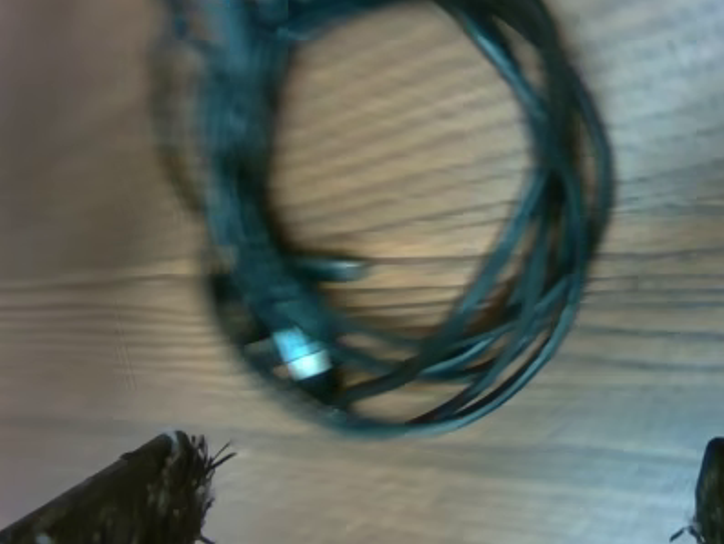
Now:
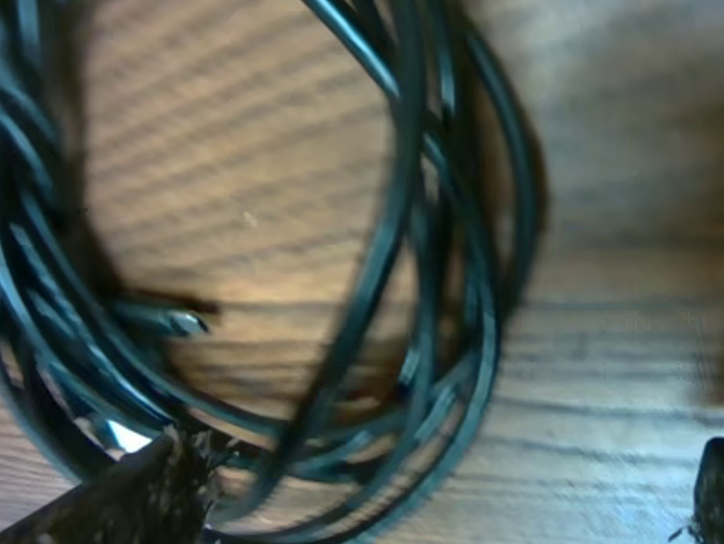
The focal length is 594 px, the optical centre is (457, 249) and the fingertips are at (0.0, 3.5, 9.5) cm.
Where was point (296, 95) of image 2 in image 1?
[447, 112]
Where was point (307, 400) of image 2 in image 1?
[435, 326]
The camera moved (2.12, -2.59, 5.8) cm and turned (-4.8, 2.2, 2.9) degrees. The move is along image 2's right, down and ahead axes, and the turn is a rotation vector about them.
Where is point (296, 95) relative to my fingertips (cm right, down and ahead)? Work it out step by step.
Same point in image 1: (447, 112)
Lens distortion: small
Without the rotation = (447, 112) rotated by (4.8, -2.2, -2.9) degrees = (415, 59)
Parallax in x = 415 - 296 = 119 px
Pixels from centre = 415 - 457 = -42 px
Depth = (focal length * move right - pixels from centre * move ahead) / parallax = (594 * 2.12 - (-42) * 5.8) / 119 = (1259.28 - (-243.6)) / 119 = 1502.88 / 119 = 12.6 cm
Right of the camera = (x - centre x) * depth / focal length = (296 - 457) * 12.6 / 594 = -3.4 cm
Down from the camera = (y - centre y) * depth / focal length = (95 - 249) * 12.6 / 594 = -3.3 cm
From the fingertips = (right, down, depth) - fingertips = (-3.4, -3.3, 12.6) - (0.0, 3.5, 9.5) = (-3.4, -6.8, 3.1) cm
Between the fingers? no
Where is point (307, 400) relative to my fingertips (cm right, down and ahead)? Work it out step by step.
Same point in image 1: (435, 326)
Lens distortion: small
Without the rotation = (435, 326) rotated by (4.8, -2.2, -2.9) degrees = (415, 278)
Parallax in y = 278 - 400 = -122 px
Pixels from centre = 278 - 249 = 29 px
Depth = (focal length * move down - pixels from centre * move ahead) / parallax = (594 * (-2.59) - 29 * 5.8) / (-122) = (-1538.46 - 168.2) / (-122) = -1706.66 / (-122) = 14.0 cm
Right of the camera = (x - centre x) * depth / focal length = (307 - 457) * 14.0 / 594 = -3.5 cm
Down from the camera = (y - centre y) * depth / focal length = (400 - 249) * 14.0 / 594 = 3.6 cm
From the fingertips = (right, down, depth) - fingertips = (-3.5, 3.6, 14.0) - (0.0, 3.5, 9.5) = (-3.5, 0.1, 4.5) cm
Between the fingers? no
